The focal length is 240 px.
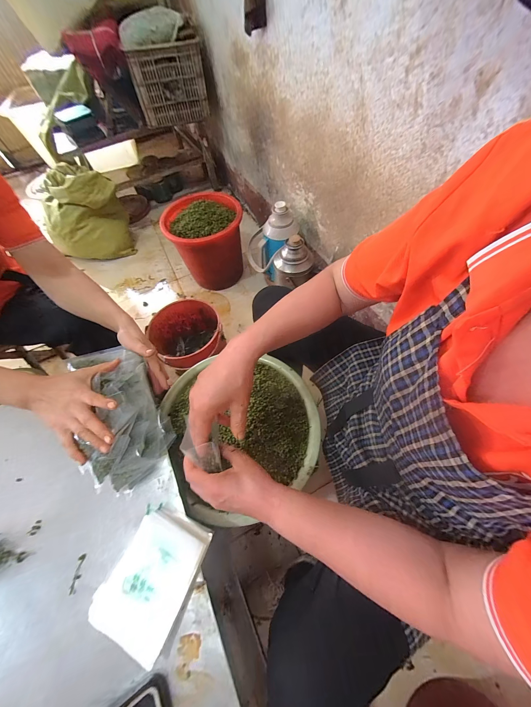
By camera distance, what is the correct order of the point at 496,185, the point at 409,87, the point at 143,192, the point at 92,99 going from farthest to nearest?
the point at 143,192, the point at 92,99, the point at 409,87, the point at 496,185

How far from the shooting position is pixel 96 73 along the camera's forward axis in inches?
47.09

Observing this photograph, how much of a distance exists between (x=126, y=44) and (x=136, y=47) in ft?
0.164

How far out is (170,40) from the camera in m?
1.117

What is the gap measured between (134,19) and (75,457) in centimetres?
181.4

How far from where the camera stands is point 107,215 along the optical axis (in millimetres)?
1495

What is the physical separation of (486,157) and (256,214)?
1597mm

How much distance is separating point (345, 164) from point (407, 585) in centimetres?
94.1

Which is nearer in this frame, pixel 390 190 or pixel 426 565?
pixel 426 565

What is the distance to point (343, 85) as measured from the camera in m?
0.619

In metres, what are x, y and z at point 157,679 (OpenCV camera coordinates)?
(-0.143, 0.435, 0.320)

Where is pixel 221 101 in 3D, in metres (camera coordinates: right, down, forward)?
(-0.250, -1.449, 1.380)

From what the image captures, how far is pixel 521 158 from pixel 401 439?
0.888 ft

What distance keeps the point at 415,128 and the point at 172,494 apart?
2.874ft

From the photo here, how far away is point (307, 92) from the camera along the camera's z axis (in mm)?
745

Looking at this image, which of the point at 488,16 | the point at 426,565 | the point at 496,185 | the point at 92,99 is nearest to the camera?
the point at 496,185

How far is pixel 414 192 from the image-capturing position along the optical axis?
56.8 centimetres

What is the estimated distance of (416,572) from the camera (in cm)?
25.5

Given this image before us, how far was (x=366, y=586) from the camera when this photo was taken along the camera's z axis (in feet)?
0.863

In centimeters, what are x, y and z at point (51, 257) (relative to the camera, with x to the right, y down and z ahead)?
(-50.6, -22.8, 56.8)

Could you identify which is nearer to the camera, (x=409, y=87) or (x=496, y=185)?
(x=496, y=185)

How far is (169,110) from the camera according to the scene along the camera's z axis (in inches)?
51.71

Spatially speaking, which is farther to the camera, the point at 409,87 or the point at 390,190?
the point at 390,190
